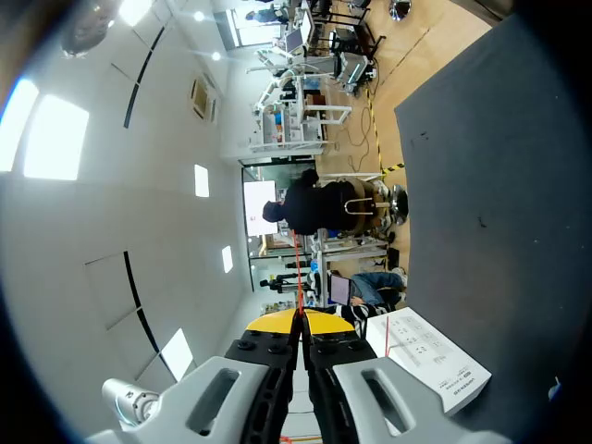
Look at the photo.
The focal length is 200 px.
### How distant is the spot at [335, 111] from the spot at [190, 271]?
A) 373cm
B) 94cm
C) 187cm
A)

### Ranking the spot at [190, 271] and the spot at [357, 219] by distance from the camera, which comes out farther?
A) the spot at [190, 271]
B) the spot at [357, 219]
A)

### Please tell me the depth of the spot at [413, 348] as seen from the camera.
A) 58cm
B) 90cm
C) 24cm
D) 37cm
C)

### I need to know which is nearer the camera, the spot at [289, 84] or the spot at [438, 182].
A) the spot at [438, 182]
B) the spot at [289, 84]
A)

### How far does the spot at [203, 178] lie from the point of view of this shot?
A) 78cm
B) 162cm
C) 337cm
C)

